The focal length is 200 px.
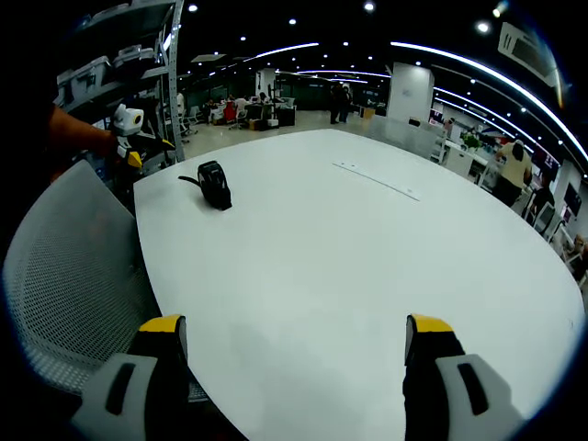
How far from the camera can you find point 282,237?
32.2 centimetres

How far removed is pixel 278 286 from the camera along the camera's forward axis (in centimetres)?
24.7

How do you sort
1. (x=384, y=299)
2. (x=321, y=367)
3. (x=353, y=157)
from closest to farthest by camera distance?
(x=321, y=367) < (x=384, y=299) < (x=353, y=157)

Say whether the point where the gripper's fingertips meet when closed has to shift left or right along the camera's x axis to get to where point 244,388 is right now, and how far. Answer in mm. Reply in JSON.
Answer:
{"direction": "left", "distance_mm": 57}

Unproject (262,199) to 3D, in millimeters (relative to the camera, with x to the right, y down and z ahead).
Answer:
(-76, -61, 413)

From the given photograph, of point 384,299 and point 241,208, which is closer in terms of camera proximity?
point 384,299

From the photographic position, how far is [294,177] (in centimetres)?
51.0

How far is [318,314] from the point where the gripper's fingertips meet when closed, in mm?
103

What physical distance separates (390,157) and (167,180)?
2.893ft

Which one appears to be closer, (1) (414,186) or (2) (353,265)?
(2) (353,265)

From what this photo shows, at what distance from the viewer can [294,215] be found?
373 mm

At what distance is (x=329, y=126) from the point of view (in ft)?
15.804

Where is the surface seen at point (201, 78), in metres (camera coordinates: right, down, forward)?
(-3.206, -5.013, 4.484)

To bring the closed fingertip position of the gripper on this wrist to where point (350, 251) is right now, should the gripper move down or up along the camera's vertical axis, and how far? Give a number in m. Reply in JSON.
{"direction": "up", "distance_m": 0.025}

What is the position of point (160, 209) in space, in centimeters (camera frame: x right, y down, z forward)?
(-32.7, -4.6, 38.1)

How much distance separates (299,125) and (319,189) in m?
4.964

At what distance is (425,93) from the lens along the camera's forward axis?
3.704 m

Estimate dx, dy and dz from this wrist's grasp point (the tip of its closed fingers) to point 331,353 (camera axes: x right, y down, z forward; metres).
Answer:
(0.033, 0.074, 0.052)

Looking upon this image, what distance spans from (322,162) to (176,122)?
35.23 inches

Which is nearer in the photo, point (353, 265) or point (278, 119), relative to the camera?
point (353, 265)

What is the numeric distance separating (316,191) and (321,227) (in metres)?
0.135

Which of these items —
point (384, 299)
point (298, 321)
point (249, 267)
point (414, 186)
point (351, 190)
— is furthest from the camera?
point (414, 186)

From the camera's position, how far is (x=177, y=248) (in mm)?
288

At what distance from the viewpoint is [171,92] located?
719 millimetres

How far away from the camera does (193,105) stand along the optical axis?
189.50 inches

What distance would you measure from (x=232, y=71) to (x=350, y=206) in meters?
7.189

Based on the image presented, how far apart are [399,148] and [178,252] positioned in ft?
3.804
